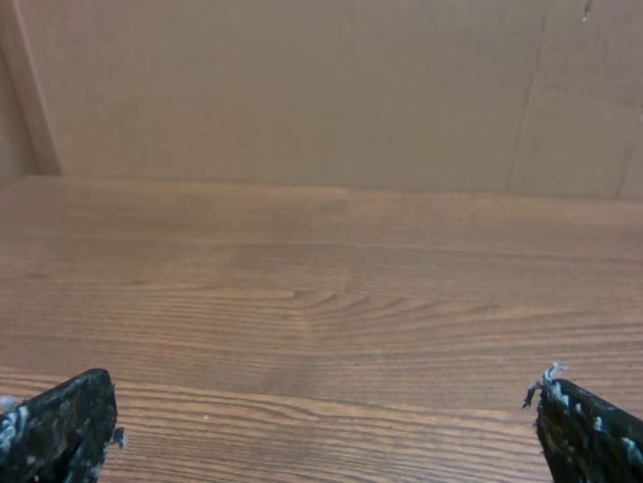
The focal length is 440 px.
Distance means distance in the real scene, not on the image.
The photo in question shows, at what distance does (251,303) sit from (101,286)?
0.152m

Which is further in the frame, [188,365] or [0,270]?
[0,270]

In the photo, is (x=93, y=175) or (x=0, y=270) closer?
(x=0, y=270)

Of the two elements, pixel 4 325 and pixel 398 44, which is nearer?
pixel 4 325

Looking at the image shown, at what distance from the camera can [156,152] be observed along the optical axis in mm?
641

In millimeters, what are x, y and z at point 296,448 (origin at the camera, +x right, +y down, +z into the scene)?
(-15, 129, 271)

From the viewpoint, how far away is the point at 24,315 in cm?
38.9

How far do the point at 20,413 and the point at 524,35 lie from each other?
1.922ft

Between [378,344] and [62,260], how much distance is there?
0.348 meters

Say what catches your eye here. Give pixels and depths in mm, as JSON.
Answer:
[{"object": "brown cardboard wall", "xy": [304, 81], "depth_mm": 564}]

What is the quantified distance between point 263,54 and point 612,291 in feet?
1.562

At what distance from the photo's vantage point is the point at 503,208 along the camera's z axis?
1.802 feet

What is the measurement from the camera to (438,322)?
0.367 metres

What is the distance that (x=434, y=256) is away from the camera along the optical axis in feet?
1.494

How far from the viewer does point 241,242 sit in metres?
0.493

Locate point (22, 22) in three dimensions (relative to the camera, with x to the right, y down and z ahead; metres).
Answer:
(-0.395, -0.290, 0.582)

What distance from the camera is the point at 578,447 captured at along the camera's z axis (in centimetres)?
8.0

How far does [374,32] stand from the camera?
0.525 metres
